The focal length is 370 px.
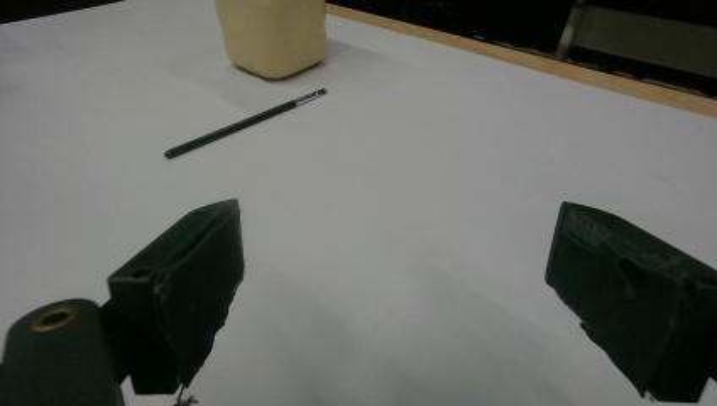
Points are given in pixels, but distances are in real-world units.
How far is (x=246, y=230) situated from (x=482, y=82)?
0.27 meters

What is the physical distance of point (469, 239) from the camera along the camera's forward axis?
8.25 inches

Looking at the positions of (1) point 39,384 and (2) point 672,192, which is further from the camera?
(2) point 672,192

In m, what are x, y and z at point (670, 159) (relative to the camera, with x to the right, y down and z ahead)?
(0.226, -0.031, 0.263)

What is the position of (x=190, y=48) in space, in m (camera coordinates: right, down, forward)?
(-0.193, -0.178, 0.420)

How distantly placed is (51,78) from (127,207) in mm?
243

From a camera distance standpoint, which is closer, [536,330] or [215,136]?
[536,330]

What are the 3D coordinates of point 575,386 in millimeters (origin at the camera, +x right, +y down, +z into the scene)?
(90, 76, 151)

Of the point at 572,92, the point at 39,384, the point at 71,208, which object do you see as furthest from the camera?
the point at 572,92

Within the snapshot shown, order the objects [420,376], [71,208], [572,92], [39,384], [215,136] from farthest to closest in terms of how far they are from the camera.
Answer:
[572,92], [215,136], [71,208], [420,376], [39,384]

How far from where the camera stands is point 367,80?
36.1 cm

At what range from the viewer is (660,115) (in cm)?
31.0

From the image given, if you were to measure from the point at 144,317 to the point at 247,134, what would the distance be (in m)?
0.24

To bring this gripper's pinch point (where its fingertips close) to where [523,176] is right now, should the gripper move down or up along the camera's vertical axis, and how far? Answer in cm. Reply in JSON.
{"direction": "up", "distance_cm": 2.4}

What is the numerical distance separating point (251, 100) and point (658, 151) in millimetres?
329

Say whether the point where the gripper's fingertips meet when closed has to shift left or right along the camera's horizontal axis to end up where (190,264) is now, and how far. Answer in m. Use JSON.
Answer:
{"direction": "left", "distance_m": 0.040}

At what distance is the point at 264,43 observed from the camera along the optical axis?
325mm

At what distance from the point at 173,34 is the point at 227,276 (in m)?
0.48

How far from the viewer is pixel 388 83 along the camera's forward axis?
0.35m

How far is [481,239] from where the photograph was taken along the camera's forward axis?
21.0cm

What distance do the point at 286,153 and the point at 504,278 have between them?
6.67 inches

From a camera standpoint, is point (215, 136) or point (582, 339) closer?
point (582, 339)

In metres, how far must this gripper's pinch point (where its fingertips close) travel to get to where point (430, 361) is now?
0.08

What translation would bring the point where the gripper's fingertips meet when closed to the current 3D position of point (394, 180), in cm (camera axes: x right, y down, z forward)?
(1.6, -2.2, 13.6)

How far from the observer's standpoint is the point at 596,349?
16.2cm

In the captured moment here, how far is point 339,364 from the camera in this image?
15.7cm

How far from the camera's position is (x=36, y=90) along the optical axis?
341 mm
